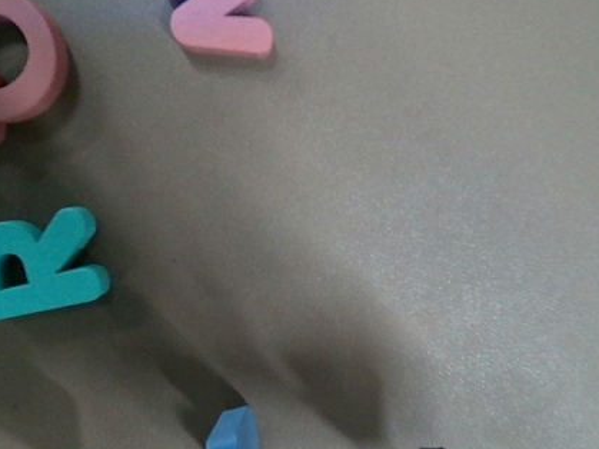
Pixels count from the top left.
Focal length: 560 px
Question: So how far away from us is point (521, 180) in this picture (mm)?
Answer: 157 millimetres

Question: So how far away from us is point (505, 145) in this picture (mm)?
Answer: 156 millimetres

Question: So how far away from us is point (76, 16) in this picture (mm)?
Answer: 146 millimetres

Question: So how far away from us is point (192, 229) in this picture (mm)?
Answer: 153 millimetres

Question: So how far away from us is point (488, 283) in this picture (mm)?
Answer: 159 millimetres

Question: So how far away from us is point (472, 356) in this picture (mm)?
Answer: 161 millimetres

